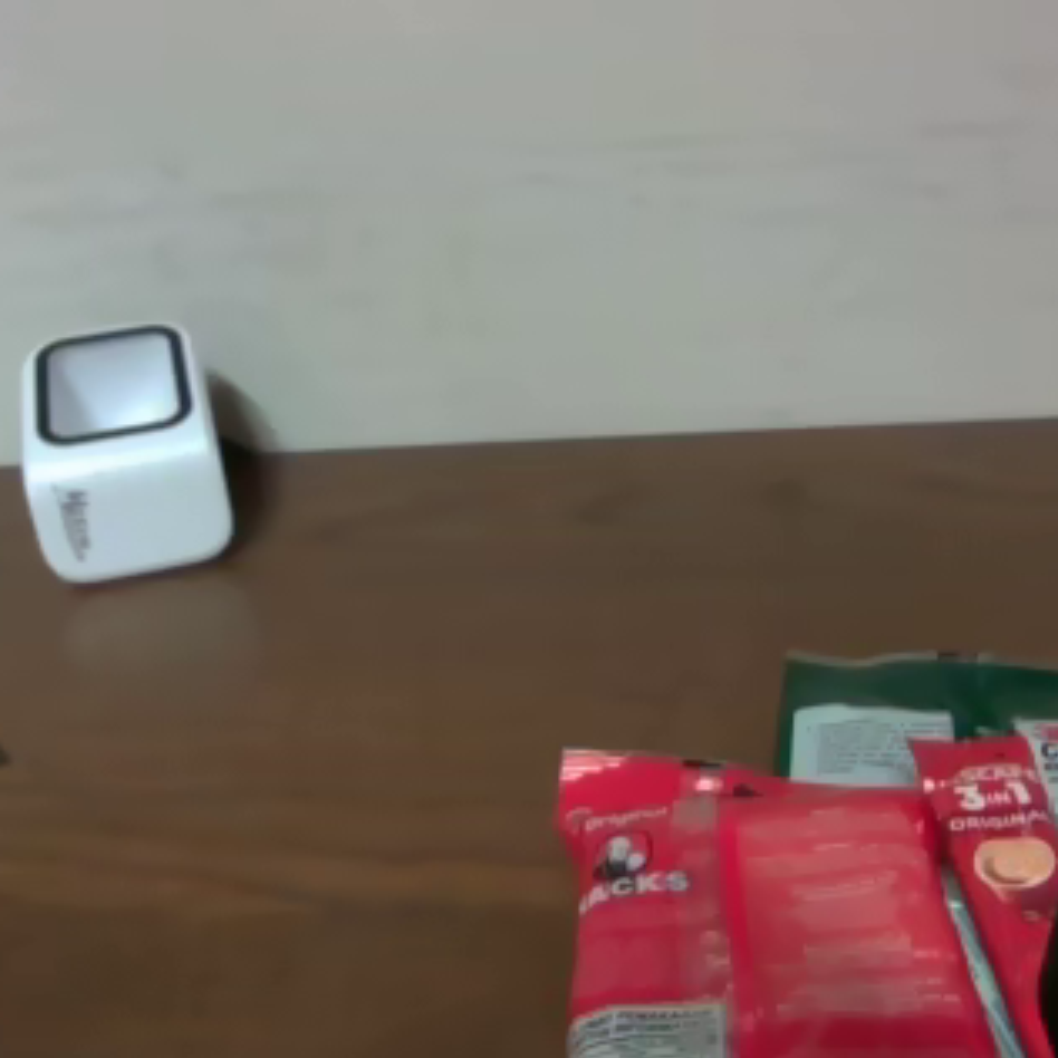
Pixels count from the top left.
**Question:** Viewed upside down, would the white barcode scanner look higher in the photo than the red snack packet located at (989, 798)?
**Answer:** No

**Question:** If you removed whichever of the red snack packet located at (989, 798) or the white barcode scanner is further right in the image, which would remain?
**Answer:** The white barcode scanner

**Question:** Which side of the photo is the white barcode scanner not on, left or right?
**Answer:** Right

**Question:** In the picture, is moving to the red snack packet located at (989, 798) from the centre a move away from or towards the left edge?
**Answer:** Away from

**Question:** Comparing closeness to the camera, which of these claims is accurate: the red snack packet located at (989, 798) is nearer or the white barcode scanner is nearer?
**Answer:** The red snack packet is nearer

